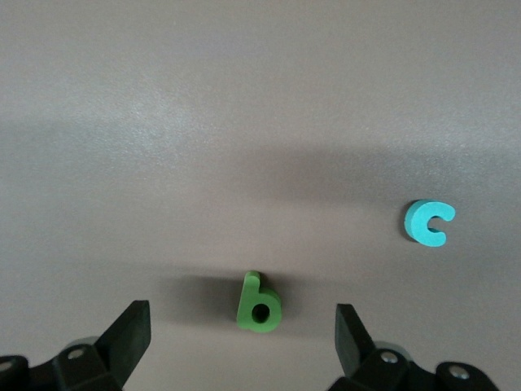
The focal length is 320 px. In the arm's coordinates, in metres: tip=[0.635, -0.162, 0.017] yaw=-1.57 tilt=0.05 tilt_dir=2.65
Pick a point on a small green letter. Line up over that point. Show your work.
Small green letter: pixel (259, 313)
Where the gripper would land: (245, 307)
Offset right in the image ≈ 0.007 m
Offset up in the image ≈ -0.007 m
Image right, in the arm's axes = (cos(yaw), sin(yaw)) = (cos(-1.57), sin(-1.57)) = (0.001, -1.000)
Image up, in the arm's axes = (-sin(yaw), cos(yaw)) = (1.000, 0.001)
Move = offset right * image right + offset up * image up = 0.007 * (0.001, -1.000) + (-0.007) * (1.000, 0.001) = (-0.007, -0.007) m
Goal = tip + move = (0.635, -0.162) + (-0.007, -0.007) = (0.628, -0.169) m
Length of the move = sqrt((-0.007)^2 + (-0.007)^2) = 0.010 m
Lined up before the move (within 0.02 m)? 0.010 < 0.02, so yes
